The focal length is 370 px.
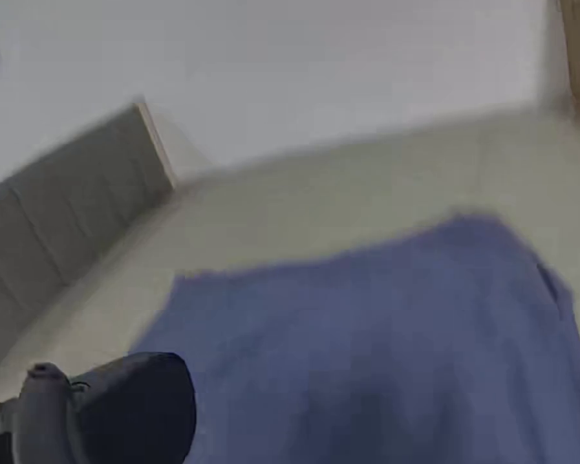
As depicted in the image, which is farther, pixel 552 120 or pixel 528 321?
pixel 552 120

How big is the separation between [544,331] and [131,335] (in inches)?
26.59

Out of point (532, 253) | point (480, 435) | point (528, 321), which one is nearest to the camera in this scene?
point (480, 435)

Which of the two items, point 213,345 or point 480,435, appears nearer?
point 480,435

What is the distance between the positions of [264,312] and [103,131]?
1.00 metres

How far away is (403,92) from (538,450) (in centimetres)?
103.8

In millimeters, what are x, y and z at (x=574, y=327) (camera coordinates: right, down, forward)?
(308, 121, 318)

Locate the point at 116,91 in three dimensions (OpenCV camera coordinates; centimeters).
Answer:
(-76.7, -55.2, 140.9)

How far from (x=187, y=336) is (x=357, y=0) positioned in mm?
982

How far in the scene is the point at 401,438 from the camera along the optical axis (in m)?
0.32

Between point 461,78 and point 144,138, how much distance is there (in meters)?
1.18

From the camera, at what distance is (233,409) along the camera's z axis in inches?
17.20

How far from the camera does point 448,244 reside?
1.764 feet

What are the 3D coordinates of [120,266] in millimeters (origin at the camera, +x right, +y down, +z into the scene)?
(-474, 102, 975)

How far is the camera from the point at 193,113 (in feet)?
4.41

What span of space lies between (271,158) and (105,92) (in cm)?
83.4

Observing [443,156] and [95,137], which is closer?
[443,156]

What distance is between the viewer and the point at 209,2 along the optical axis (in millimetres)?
1083

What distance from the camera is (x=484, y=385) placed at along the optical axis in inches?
12.86

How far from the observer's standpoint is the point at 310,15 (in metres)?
1.01

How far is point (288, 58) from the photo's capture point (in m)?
1.11

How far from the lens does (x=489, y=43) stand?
0.87 metres

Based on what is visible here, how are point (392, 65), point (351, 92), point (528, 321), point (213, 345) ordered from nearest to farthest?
1. point (528, 321)
2. point (213, 345)
3. point (392, 65)
4. point (351, 92)
